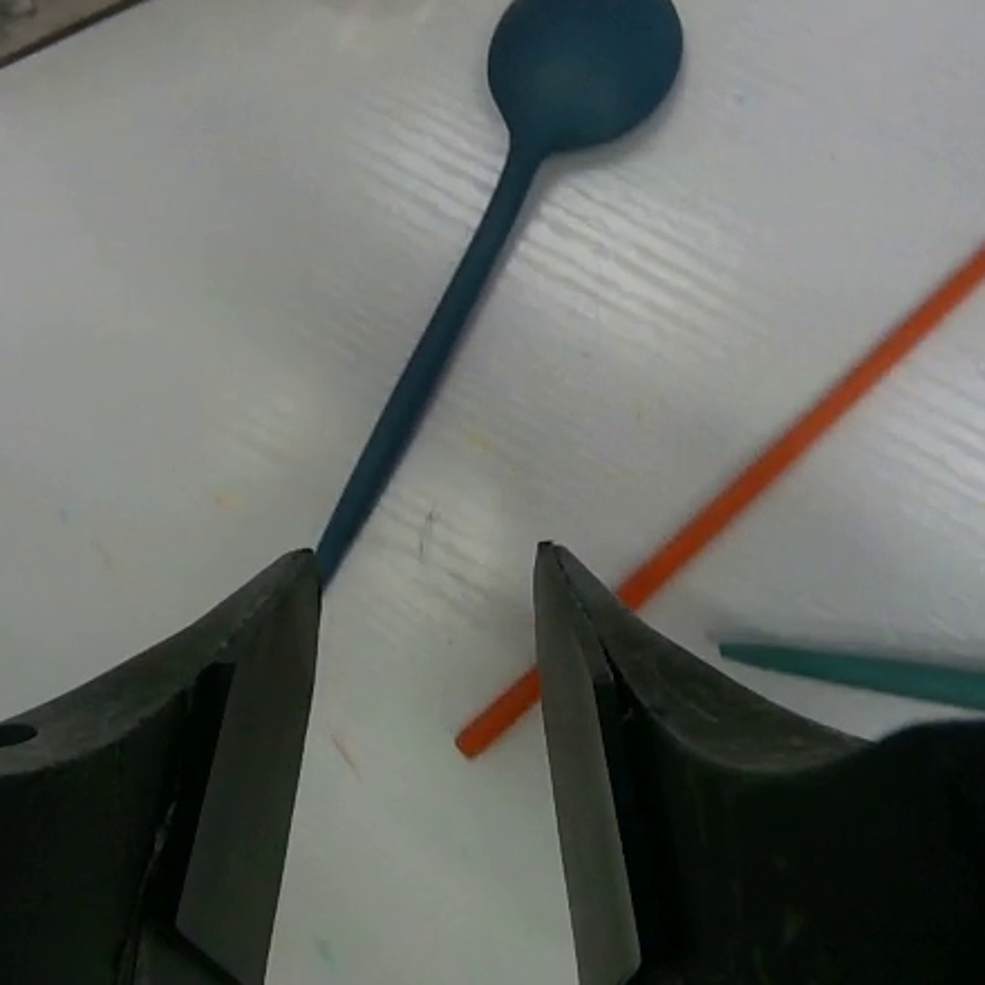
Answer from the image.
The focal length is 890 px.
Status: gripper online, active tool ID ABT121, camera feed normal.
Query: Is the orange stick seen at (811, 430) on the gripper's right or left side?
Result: right
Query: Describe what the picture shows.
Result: A dark two-fingered gripper is open above a white surface holding a dark blue spoon, an orange stick and part of a teal handle-like object.
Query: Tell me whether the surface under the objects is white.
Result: Yes, the surface is white.
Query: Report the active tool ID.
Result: ABT121
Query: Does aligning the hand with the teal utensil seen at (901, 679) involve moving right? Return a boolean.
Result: True
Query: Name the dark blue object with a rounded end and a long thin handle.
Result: A spoon
